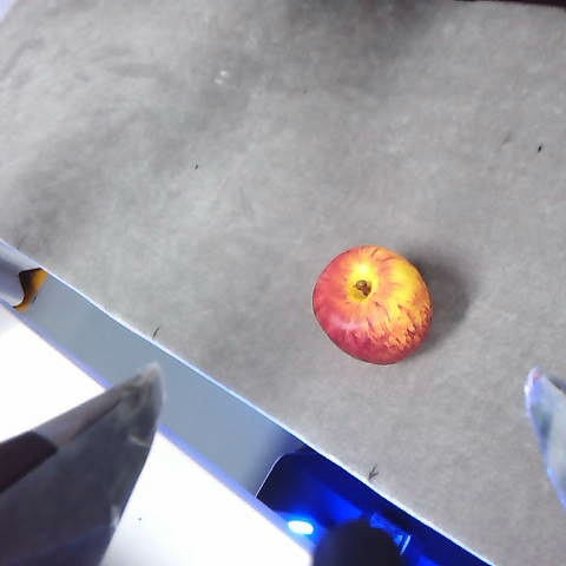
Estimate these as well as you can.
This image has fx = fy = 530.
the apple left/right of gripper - Right
